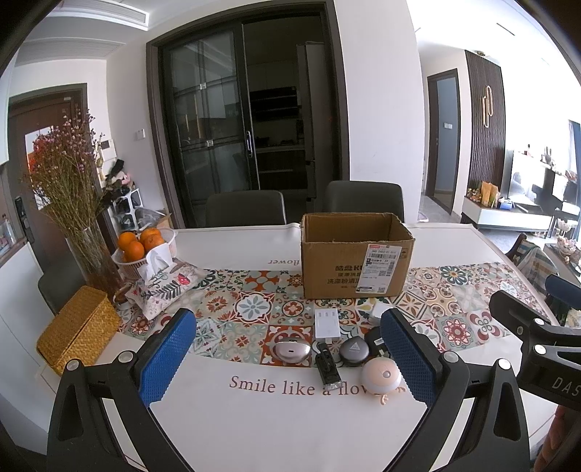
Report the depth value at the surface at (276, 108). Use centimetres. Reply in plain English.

In camera coordinates, the surface at (276, 108) has a depth of 303.0 cm.

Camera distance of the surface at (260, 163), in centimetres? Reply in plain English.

Seen from the camera, the surface at (260, 163) lies at a depth of 342.3 cm.

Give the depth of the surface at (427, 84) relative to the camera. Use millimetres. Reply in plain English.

The z-distance from the camera to the surface at (427, 84) is 2425 mm.

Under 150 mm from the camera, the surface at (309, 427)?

No.

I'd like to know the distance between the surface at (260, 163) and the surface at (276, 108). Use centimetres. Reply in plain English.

Measured in 3D, the distance from the surface at (260, 163) to the surface at (276, 108) is 96.4 cm.

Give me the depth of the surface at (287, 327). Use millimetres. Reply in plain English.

The surface at (287, 327) lies at roughly 444 mm from the camera.

